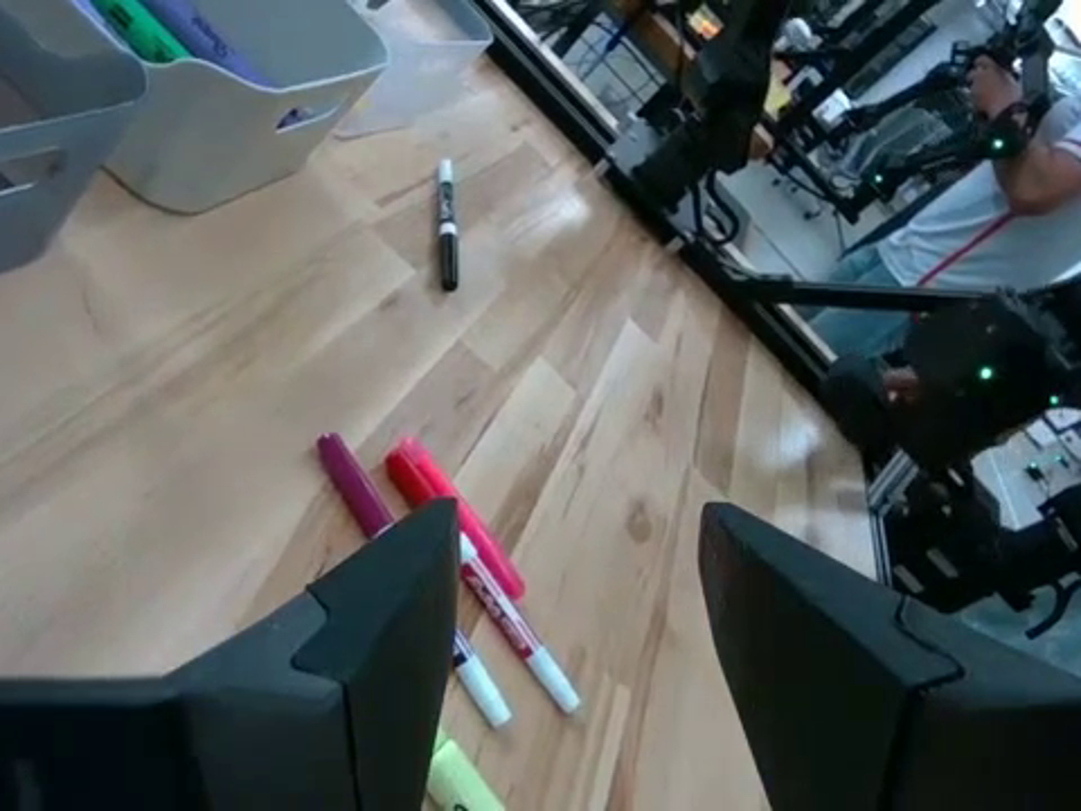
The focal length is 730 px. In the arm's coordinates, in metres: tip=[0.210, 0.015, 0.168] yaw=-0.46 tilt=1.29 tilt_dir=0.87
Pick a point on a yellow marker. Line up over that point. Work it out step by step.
Yellow marker: at (456, 778)
Where the gripper would land: below the picture
Error right in the picture ≈ 0.090 m
Error up in the picture ≈ 0.040 m
Picture right, in the arm's axes = (cos(yaw), sin(yaw)) = (cos(-0.46), sin(-0.46)) = (0.896, -0.444)
Picture up, in the arm's axes = (-sin(yaw), cos(yaw)) = (0.444, 0.896)
Move = error right * picture right + error up * picture up = 0.090 * (0.896, -0.444) + 0.040 * (0.444, 0.896) = (0.098, -0.004) m
New position = tip + move = (0.210, 0.015) + (0.098, -0.004) = (0.308, 0.011) m
Distance to move = sqrt(0.098^2 + (-0.004)^2) = 0.098 m
Lined up to begin with (within 0.02 m)? 0.098 >= 0.02, so no
